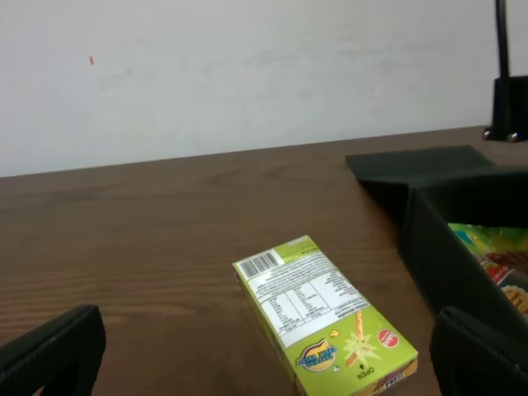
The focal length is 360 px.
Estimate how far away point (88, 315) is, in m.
0.09
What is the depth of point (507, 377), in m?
0.07
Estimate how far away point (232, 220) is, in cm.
43.7
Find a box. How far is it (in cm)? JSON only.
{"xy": [345, 353], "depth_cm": 24.2}
